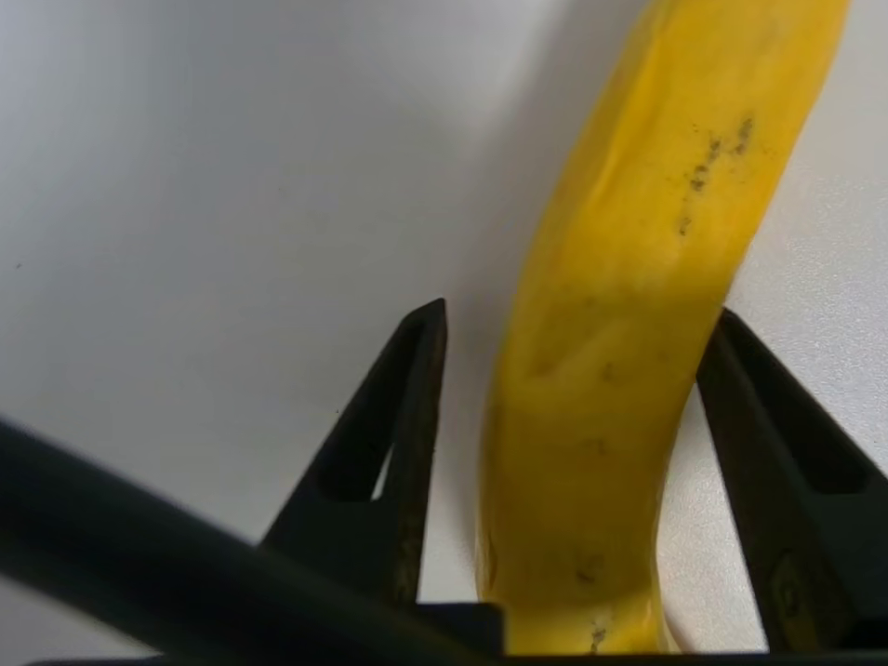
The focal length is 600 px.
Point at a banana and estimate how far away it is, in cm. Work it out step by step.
Position in the image: (659, 202)
Opposite edges: (522, 280), (710, 333)
Apparent size = √((710 - 522)² + (333 - 280)²) = 195 px
True size ≈ 3.4 cm
Distance from the camera = focal length · true size / apparent size = 600 · 3.4 / 195 = 10.5 cm
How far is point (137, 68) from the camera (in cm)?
13.5
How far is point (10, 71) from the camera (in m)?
0.138
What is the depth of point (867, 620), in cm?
6.7
